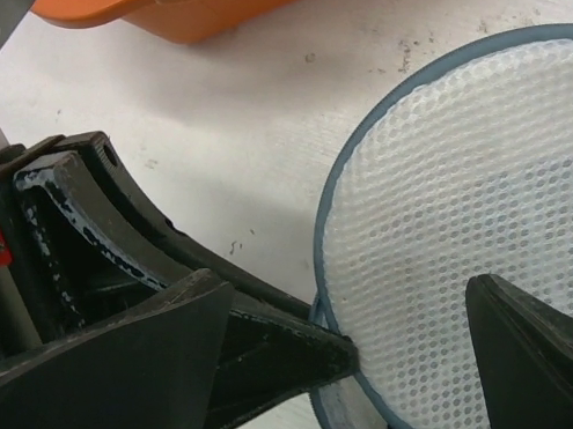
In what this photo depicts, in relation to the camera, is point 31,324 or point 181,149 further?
point 181,149

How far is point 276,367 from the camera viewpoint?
0.571 ft

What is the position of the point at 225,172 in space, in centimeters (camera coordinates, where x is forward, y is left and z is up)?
(33.4, 3.9, 2.7)

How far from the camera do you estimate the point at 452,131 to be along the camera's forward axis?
0.152m

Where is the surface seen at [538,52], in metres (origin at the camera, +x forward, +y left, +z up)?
(0.142, -0.075, 0.049)

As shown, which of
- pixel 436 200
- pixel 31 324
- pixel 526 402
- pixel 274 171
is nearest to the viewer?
pixel 526 402

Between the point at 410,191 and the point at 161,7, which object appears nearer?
the point at 410,191

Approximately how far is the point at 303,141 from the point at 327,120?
0.020m

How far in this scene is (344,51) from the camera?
31.8 cm

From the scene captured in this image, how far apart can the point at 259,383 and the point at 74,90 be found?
290 millimetres

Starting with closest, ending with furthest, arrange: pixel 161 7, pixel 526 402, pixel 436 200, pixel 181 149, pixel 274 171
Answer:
pixel 526 402, pixel 436 200, pixel 161 7, pixel 274 171, pixel 181 149

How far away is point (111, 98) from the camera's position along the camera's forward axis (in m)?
0.370

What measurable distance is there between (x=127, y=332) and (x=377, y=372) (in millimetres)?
110

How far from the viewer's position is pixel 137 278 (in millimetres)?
145

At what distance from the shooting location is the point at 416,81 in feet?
0.506

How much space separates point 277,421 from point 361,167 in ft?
0.664

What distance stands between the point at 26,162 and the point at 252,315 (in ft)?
0.255

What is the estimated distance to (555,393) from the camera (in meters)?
0.080

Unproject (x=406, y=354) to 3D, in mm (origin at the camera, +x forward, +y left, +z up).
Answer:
(176, -43, -50)

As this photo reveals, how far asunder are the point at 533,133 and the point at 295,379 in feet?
0.376

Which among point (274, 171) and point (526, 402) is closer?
point (526, 402)

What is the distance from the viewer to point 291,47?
33.0 cm

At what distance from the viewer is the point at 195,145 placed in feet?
1.129
